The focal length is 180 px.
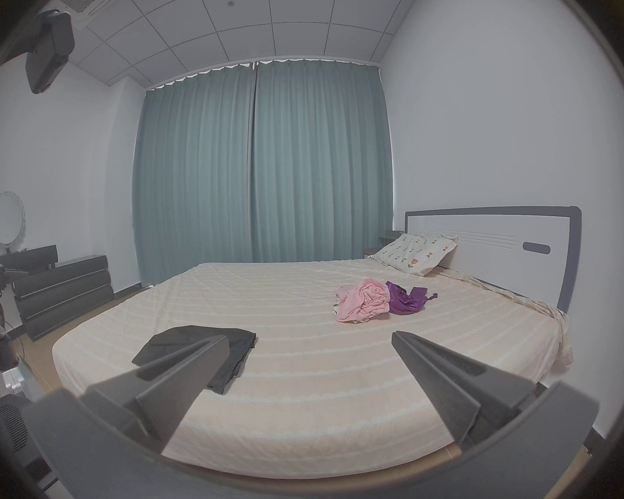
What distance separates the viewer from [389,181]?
1909 mm

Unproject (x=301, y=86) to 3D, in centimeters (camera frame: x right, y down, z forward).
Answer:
(-11.4, -194.0, 168.6)

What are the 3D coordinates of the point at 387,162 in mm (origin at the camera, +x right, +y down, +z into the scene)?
(881, -1003, 1873)

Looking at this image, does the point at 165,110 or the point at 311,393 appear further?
the point at 165,110

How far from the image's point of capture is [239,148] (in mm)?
1731

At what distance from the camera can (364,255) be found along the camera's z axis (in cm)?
206.5

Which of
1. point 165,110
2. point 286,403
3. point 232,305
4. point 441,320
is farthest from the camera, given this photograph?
point 165,110

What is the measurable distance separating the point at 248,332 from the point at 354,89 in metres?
2.600

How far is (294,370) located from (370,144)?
2.193 meters

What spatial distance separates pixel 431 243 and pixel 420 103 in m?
1.267

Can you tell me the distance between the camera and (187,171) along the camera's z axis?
1720 millimetres

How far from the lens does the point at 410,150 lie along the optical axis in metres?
1.498

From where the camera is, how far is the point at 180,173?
1.714 m

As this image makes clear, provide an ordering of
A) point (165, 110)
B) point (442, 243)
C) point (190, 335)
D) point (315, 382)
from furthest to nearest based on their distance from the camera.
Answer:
point (165, 110) → point (442, 243) → point (190, 335) → point (315, 382)

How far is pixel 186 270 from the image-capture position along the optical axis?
189.8 centimetres

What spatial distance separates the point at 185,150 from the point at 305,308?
224.2 centimetres

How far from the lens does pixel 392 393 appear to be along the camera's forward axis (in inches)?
12.08

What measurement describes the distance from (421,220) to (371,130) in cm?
121.3

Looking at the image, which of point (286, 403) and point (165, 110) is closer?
point (286, 403)

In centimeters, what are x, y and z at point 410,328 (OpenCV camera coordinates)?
(34.1, 27.2, 54.7)

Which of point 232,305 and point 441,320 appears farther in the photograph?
point 232,305

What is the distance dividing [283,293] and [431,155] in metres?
1.537

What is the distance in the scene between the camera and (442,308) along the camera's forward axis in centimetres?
64.5
